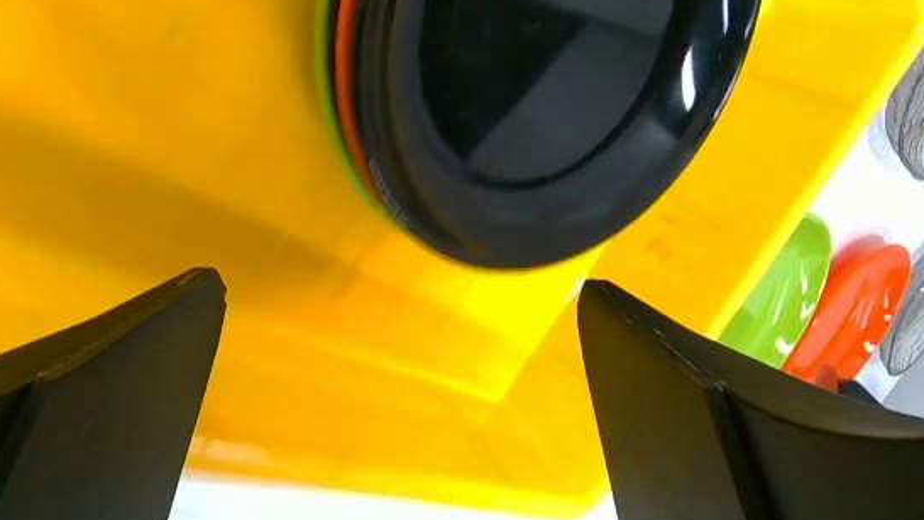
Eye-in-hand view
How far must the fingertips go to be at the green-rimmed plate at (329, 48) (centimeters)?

The distance separating the green-rimmed plate at (329, 48) from the fingertips is 6.3 centimetres.

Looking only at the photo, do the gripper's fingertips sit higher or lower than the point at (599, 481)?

In the photo, the gripper's fingertips appear higher than the point at (599, 481).

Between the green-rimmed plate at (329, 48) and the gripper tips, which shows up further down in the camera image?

In the camera image, the gripper tips appear further down.

